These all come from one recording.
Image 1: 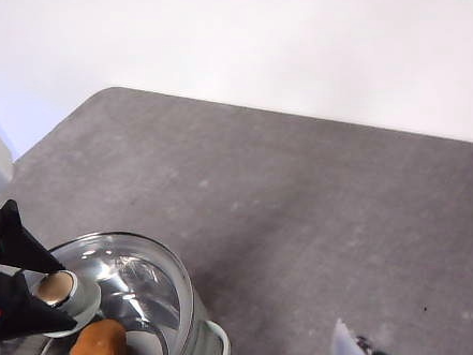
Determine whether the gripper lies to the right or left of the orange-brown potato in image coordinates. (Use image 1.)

right

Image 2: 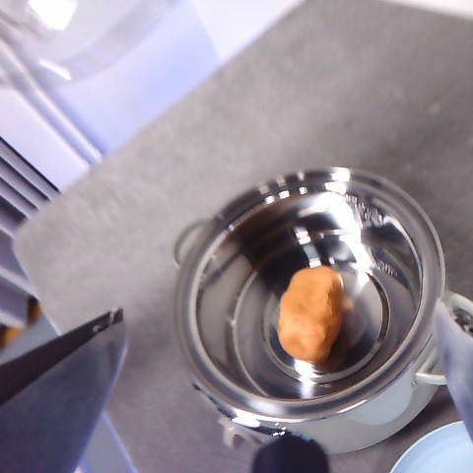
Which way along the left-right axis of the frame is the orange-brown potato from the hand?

right

